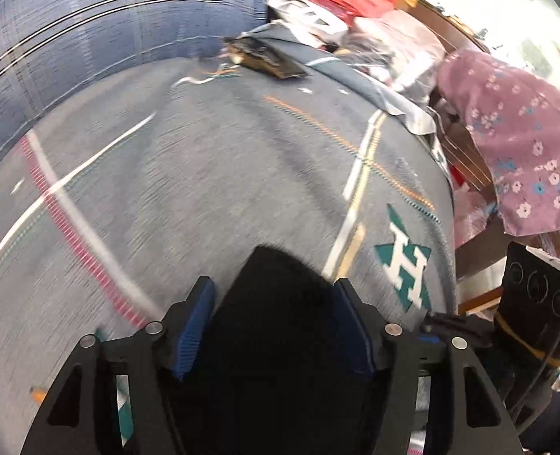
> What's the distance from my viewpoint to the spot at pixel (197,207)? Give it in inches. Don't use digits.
Six inches
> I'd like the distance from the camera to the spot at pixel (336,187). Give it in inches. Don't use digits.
Eight inches
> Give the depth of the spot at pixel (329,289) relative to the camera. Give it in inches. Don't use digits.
Five inches
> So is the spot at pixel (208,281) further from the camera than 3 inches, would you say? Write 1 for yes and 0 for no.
1
